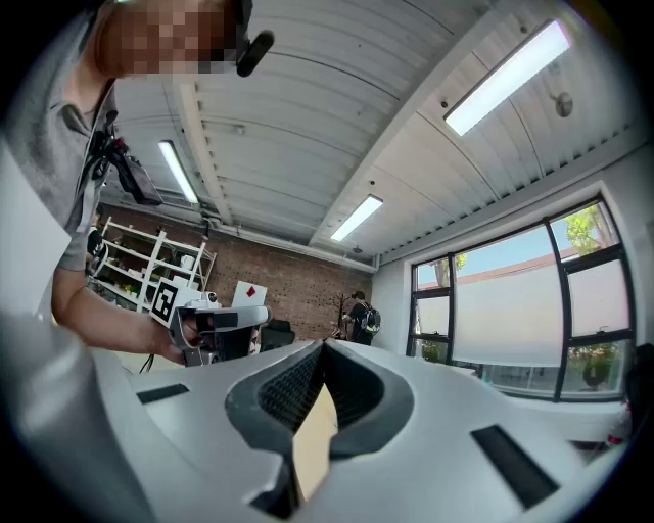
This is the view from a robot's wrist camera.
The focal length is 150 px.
Ranking point [383, 311] and point [396, 351] by distance from the camera, which comes out farther?
Answer:
Point [383, 311]
Distance of point [383, 311] relative to point [396, 351]?
Answer:
0.94 meters
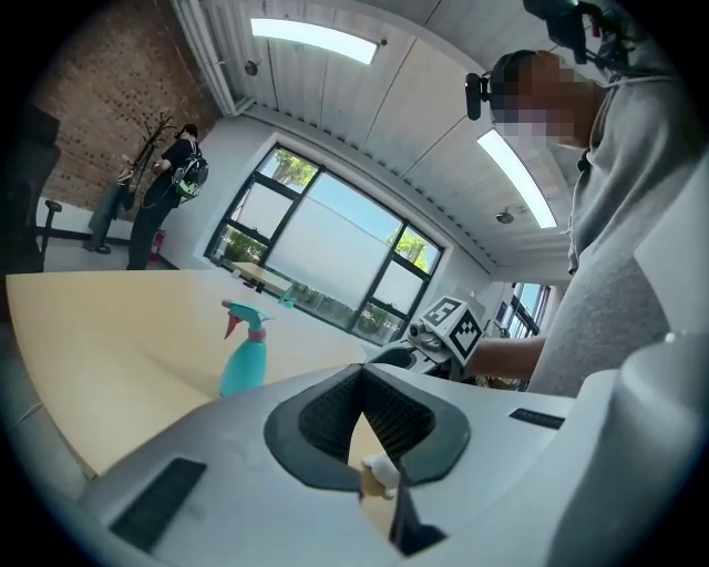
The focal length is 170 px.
Ranking point [453, 164] and point [447, 373] by distance from the camera, which comes out farther?
Answer:
Point [453, 164]
Distance of point [427, 233] relative to point [453, 164]?
Answer:
1.36 meters
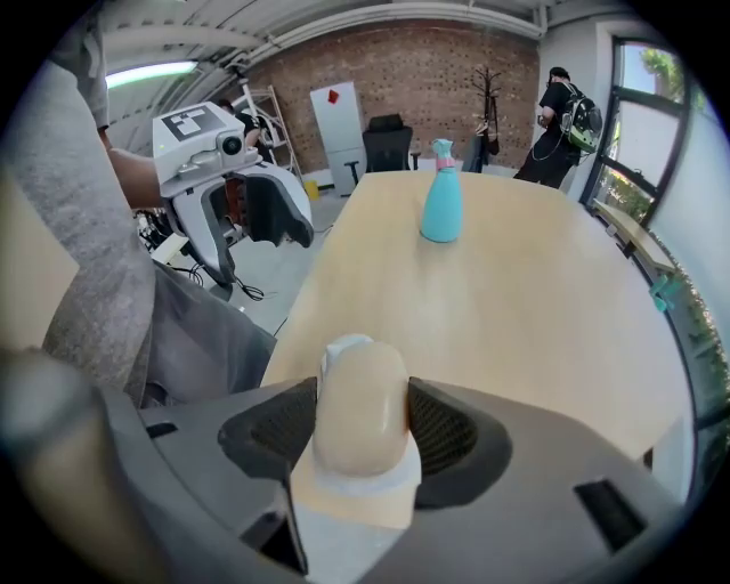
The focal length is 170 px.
Ranking point [299, 375] and point [343, 300] by distance from the camera, which comes out farther?
Answer:
Point [343, 300]
Distance of point [435, 237] relative to point [330, 204]?
Answer:
2.56 meters
